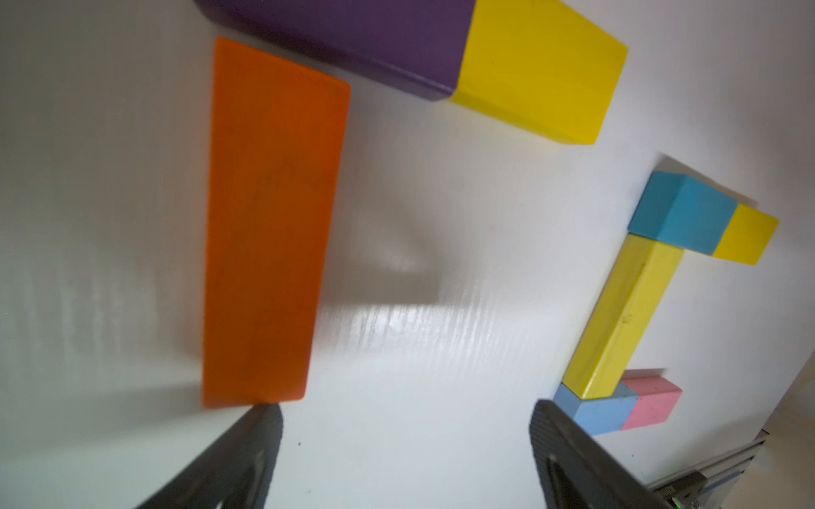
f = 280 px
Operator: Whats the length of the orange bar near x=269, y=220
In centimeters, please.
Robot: Around 8.9 centimeters, longest side.
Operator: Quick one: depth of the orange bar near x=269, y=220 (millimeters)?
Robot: Roughly 73 millimeters.
